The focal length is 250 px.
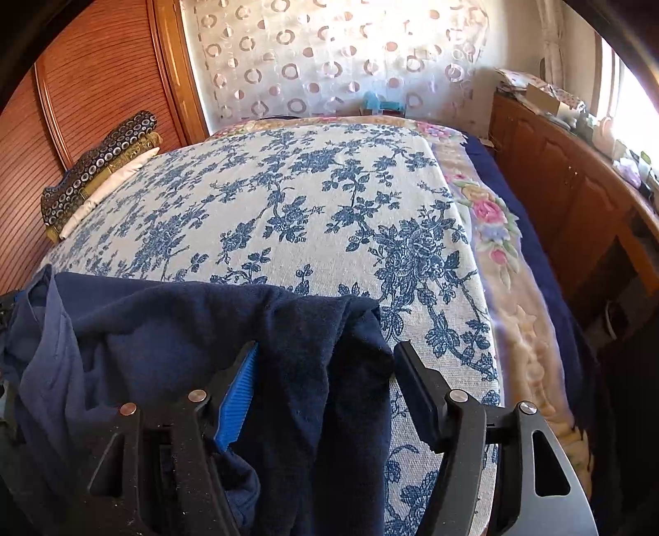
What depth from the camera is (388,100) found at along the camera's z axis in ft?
4.921

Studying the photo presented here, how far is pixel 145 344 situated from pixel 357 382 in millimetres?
121

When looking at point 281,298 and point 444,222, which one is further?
point 444,222

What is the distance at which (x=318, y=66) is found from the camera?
1.378 meters

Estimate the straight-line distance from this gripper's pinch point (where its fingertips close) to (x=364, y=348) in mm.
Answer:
21

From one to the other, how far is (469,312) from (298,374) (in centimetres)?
10.6

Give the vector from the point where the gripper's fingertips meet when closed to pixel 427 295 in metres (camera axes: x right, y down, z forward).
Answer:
(0.057, -0.029, 0.021)

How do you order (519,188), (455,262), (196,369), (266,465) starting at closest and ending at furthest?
(266,465), (196,369), (455,262), (519,188)

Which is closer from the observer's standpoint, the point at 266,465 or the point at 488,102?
the point at 266,465

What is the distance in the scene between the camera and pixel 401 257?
0.556ft

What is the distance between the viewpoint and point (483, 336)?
12.9cm

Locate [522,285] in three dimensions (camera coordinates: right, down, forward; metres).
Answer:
(0.422, 0.007, 0.451)

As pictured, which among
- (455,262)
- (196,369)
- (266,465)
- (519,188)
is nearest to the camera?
(266,465)

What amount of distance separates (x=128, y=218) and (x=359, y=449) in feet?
1.164

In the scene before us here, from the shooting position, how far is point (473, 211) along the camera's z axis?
606 millimetres

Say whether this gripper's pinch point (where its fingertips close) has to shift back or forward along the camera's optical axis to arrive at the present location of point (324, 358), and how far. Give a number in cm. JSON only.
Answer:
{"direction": "back", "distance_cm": 2.5}

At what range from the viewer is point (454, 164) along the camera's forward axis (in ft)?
2.576

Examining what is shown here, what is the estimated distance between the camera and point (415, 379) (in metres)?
0.085

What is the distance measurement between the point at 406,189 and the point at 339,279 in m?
0.121

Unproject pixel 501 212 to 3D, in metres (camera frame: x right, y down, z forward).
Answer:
(0.489, -0.202, 0.604)

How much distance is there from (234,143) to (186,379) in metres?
0.360

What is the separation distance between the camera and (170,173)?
0.311 metres

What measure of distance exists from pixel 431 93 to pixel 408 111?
0.772 ft

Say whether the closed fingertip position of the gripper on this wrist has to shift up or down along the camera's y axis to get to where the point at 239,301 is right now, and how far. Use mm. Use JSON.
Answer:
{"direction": "up", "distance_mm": 27}

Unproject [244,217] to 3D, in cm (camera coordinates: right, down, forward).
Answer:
(-7.7, -5.7, 21.3)

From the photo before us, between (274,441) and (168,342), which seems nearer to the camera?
(274,441)

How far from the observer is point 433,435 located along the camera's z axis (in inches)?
2.51
